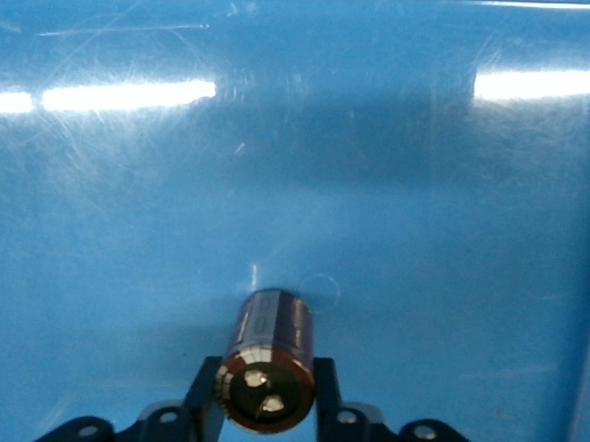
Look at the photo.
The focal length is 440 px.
Prompt: Point to a capacitor, then give the depth in centimeters.
Response: column 268, row 353, 13 cm

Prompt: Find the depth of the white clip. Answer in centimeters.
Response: white clip not visible

Prompt: camera to point column 319, row 201 distance pls
Answer in centimeters.
Response: 17 cm

Prompt: Tell me how far into the scene point column 207, row 120 sits, measured from the camera. Answer in centimeters.
Response: 16 cm

